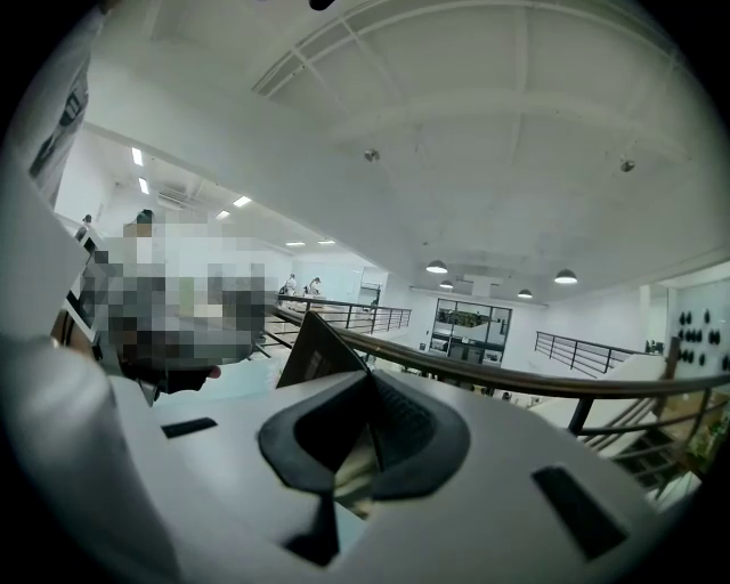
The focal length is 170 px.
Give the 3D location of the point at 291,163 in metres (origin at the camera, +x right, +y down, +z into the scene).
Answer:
(-1.142, -1.785, 2.036)

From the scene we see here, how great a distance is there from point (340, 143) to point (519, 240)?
180.06 inches

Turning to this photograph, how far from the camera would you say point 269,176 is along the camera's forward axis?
6.308 feet

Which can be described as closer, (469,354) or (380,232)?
(380,232)

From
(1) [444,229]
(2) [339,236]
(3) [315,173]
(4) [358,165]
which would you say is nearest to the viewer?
(3) [315,173]

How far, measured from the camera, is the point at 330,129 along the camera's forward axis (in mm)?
2000

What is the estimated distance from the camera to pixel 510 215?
2862mm

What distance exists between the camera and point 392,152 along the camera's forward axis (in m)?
2.32

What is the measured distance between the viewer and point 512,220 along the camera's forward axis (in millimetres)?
2986

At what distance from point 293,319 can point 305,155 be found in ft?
8.04

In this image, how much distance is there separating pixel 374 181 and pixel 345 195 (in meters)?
0.67

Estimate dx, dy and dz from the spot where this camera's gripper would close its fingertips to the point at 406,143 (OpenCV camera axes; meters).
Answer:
(0.545, -2.213, 1.994)

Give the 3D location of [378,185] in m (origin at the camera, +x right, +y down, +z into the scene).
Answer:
(0.149, -2.041, 3.141)

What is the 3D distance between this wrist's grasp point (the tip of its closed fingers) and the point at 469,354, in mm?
7840

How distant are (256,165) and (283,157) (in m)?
0.40

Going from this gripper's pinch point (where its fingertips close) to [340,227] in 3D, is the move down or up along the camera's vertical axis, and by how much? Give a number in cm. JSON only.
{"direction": "up", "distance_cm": 123.4}

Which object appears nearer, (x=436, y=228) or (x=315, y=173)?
(x=315, y=173)

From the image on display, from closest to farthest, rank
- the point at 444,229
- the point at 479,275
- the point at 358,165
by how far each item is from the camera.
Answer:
the point at 358,165, the point at 444,229, the point at 479,275

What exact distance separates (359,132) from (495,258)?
511.7cm

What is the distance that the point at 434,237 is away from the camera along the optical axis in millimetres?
4598

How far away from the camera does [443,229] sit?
4.13 meters

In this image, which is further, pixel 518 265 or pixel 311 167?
pixel 518 265

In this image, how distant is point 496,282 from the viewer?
17.340 feet

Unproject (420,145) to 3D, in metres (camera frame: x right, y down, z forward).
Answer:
(0.741, -2.121, 2.084)

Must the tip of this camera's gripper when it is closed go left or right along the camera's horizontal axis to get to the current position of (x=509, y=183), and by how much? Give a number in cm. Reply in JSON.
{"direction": "right", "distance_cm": 236.3}

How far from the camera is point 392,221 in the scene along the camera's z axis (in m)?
4.33

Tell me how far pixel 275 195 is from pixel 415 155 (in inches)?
87.67
